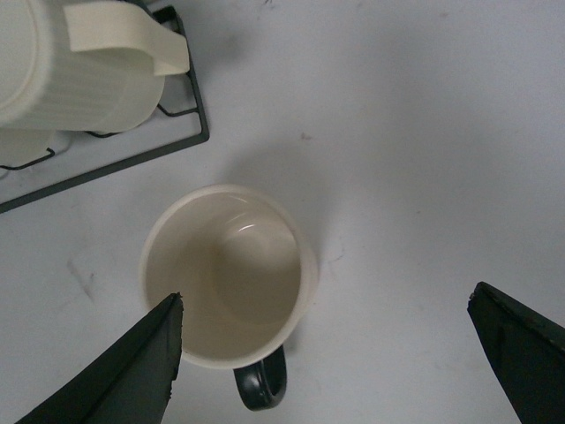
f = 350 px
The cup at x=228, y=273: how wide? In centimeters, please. 9.2 centimetres
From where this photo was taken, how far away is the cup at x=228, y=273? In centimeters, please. 26.6 centimetres
